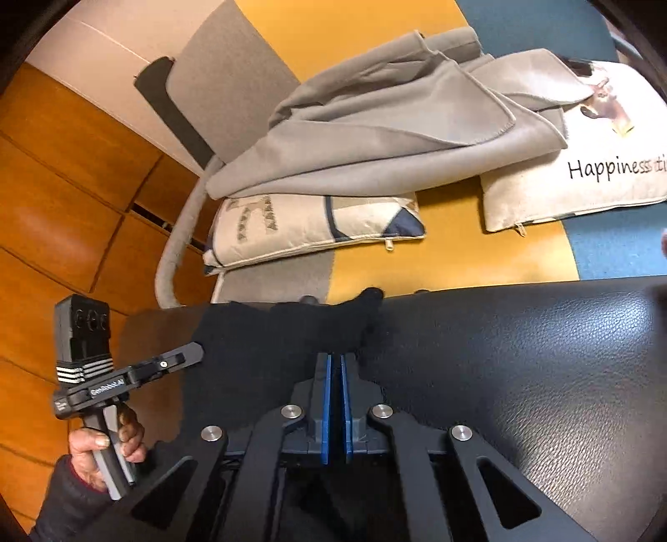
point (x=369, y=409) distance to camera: 76 mm
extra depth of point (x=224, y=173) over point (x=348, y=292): 147 mm
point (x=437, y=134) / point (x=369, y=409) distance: 310 mm
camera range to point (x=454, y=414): 100 mm
